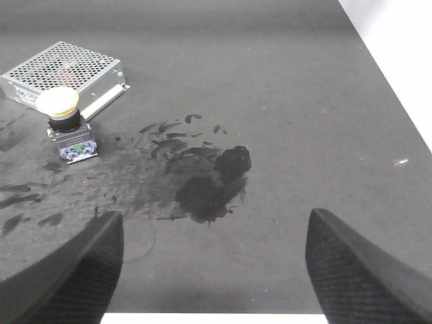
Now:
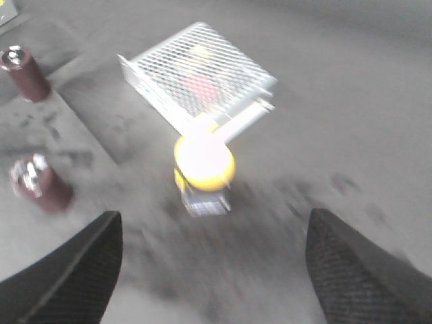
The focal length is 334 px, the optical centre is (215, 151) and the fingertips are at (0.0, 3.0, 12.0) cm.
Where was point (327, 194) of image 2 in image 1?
[182, 127]
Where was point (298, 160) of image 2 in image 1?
[157, 113]
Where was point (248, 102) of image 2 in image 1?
[108, 84]
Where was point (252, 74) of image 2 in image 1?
[105, 62]
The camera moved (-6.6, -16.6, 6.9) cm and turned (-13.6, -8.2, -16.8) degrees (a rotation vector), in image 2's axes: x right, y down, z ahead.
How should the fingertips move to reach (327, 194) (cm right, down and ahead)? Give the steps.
In image 1: (182, 127)
Lens distortion: small
Without the rotation = (182, 127) rotated by (13.6, 8.2, 16.8) degrees = (250, 44)
Parallax in y = 44 - 194 = -150 px
Pixels from centre = 44 - 151 = -107 px
Depth = (focal length * move down - pixels from centre * move ahead) / parallax = (334 * (-16.6) - (-107) * 6.9) / (-150) = (-5544.4 - (-738.3)) / (-150) = -4806.1 / (-150) = 32.0 cm
Right of the camera = (x - centre x) * depth / focal length = (327 - 215) * 32.0 / 334 = 10.7 cm
Down from the camera = (y - centre y) * depth / focal length = (194 - 151) * 32.0 / 334 = 4.1 cm
From the fingertips = (right, down, depth) - fingertips = (10.7, 4.1, 32.0) - (0.0, 3.0, 12.0) = (10.7, 1.1, 20.0) cm
Between the fingers? no
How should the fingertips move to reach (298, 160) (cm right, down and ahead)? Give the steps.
In image 1: (157, 113)
Lens distortion: small
Without the rotation = (157, 113) rotated by (13.6, 8.2, 16.8) degrees = (229, 22)
Parallax in y = 22 - 160 = -138 px
Pixels from centre = 22 - 151 = -129 px
Depth = (focal length * move down - pixels from centre * move ahead) / parallax = (334 * (-16.6) - (-129) * 6.9) / (-138) = (-5544.4 - (-890.1)) / (-138) = -4654.3 / (-138) = 33.7 cm
Right of the camera = (x - centre x) * depth / focal length = (298 - 215) * 33.7 / 334 = 8.4 cm
Down from the camera = (y - centre y) * depth / focal length = (160 - 151) * 33.7 / 334 = 0.9 cm
From the fingertips = (right, down, depth) - fingertips = (8.4, 0.9, 33.7) - (0.0, 3.0, 12.0) = (8.4, -2.1, 21.7) cm
Between the fingers? no
